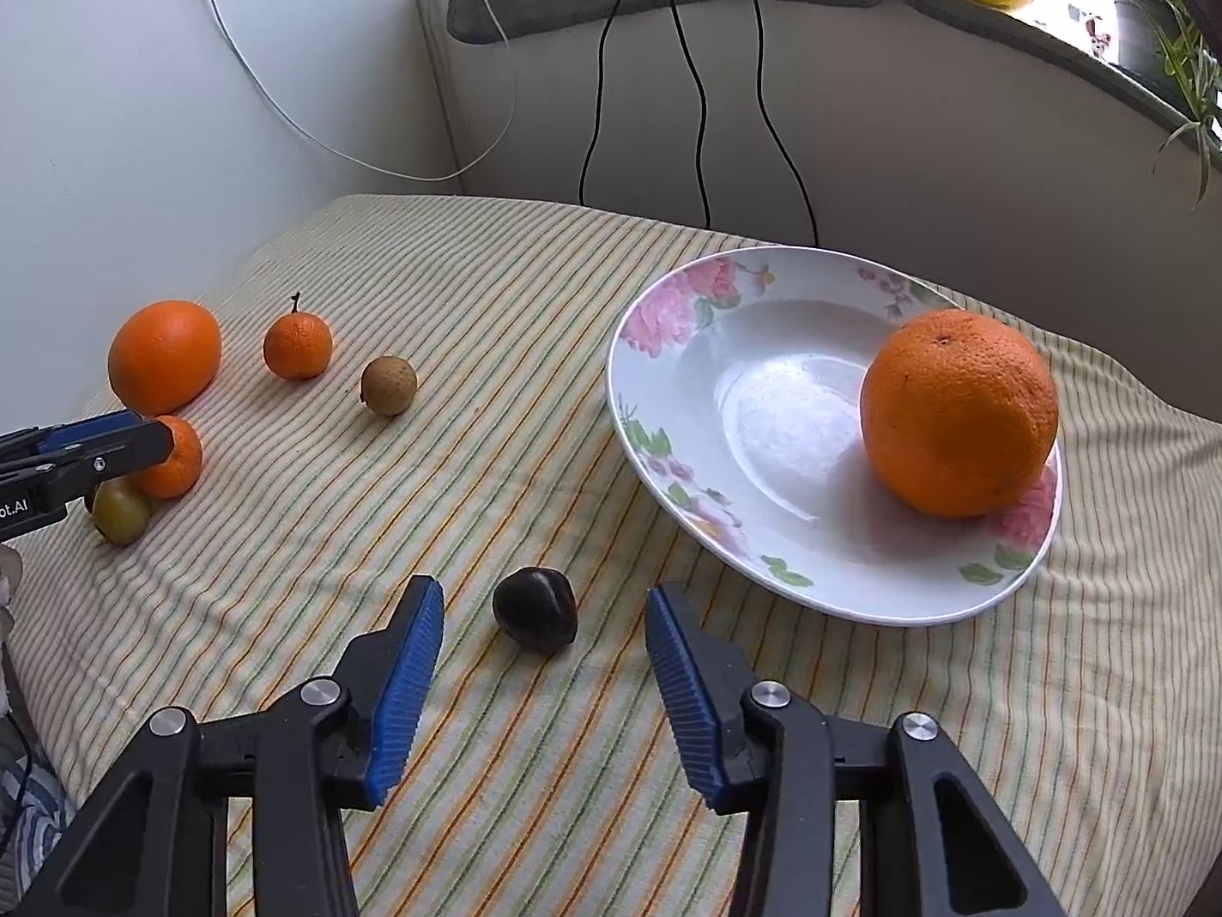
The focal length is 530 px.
### Which of the orange at pixel column 166, row 351 or the dark fruit at pixel column 533, row 604 would need the larger backdrop to be photographed in full?
The orange

### If a background remover erased everything farther away than the nearer of the orange at pixel column 166, row 351 and the dark fruit at pixel column 533, row 604, would the orange at pixel column 166, row 351 be erased?
Yes

### Which half of the photo should I crop off to remove the orange at pixel column 166, row 351, right or left?
Left

